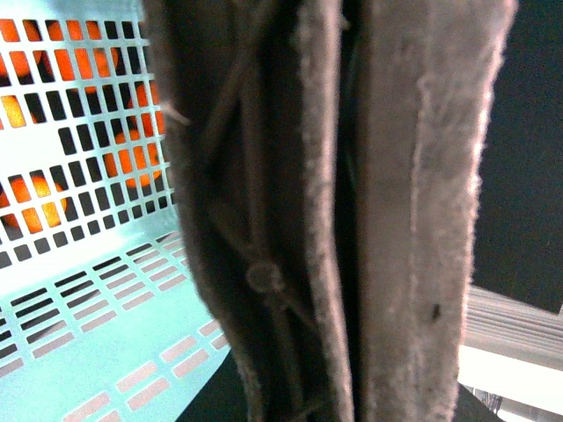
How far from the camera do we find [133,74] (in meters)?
0.285

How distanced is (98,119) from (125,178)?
5.3 cm

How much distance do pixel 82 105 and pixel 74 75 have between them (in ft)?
0.069

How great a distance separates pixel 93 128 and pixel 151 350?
0.175m

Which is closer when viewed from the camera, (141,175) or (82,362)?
(82,362)

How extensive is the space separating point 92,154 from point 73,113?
3.3 cm

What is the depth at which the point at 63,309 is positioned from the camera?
26.4 centimetres

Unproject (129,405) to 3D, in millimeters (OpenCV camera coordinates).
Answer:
(-87, 109, 200)

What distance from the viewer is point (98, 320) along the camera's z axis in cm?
25.6

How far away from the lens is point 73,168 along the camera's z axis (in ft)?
0.904

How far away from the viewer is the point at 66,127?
26.2 centimetres

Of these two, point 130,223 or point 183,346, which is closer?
point 183,346

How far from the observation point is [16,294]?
0.272m

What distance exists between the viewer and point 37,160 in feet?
0.840

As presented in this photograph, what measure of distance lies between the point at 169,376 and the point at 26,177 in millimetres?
177

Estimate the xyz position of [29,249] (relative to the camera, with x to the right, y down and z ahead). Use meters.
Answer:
(-0.196, 0.026, 0.271)

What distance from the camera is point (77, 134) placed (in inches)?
10.61

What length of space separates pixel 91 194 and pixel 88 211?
0.016 m

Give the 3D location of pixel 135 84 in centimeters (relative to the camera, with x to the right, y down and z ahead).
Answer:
(-12.1, -10.9, 28.9)

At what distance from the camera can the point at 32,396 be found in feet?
0.673
